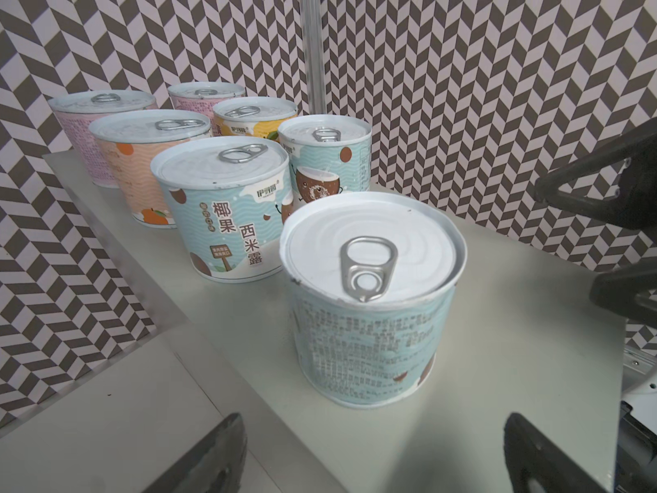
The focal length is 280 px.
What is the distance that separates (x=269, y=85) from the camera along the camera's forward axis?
2.199 ft

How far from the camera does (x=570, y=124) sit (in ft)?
1.41

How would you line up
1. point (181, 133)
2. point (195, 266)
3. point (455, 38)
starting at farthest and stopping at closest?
point (455, 38) → point (181, 133) → point (195, 266)

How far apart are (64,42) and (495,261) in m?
0.58

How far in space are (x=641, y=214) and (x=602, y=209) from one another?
2.3 cm

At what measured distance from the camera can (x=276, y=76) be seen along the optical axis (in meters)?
0.67

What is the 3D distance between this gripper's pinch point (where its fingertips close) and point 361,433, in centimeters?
2.6

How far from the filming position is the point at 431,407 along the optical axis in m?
0.11

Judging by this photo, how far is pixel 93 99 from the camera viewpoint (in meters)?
0.29

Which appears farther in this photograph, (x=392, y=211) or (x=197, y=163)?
(x=197, y=163)

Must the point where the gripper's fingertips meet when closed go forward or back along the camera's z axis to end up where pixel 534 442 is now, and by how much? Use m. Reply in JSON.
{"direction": "back", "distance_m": 0.027}

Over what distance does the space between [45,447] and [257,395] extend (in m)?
0.54

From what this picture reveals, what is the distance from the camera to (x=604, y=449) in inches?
3.63

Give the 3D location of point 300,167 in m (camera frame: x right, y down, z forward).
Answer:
(-0.018, -0.054, 0.218)

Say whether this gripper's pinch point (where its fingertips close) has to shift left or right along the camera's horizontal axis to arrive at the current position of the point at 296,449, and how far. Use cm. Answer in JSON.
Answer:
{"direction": "left", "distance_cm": 2.8}

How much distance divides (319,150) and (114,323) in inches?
22.68

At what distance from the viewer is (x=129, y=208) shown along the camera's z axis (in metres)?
0.27

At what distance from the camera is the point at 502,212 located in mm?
563

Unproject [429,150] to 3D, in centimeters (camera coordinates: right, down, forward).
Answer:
(23.7, -20.3, 61.8)

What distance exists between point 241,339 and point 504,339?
0.14 metres

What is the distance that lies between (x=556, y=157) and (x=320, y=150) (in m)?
0.50

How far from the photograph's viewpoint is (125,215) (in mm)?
259

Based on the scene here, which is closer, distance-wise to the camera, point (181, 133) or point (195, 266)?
point (195, 266)

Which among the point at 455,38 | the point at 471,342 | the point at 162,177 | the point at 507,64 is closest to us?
the point at 471,342

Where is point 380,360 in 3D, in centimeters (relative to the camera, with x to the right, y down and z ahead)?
(2.0, 4.0, 9.8)

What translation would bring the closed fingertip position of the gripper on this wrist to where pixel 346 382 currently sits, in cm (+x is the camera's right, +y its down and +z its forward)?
(-0.6, -0.6, 2.1)

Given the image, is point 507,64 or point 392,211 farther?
point 507,64
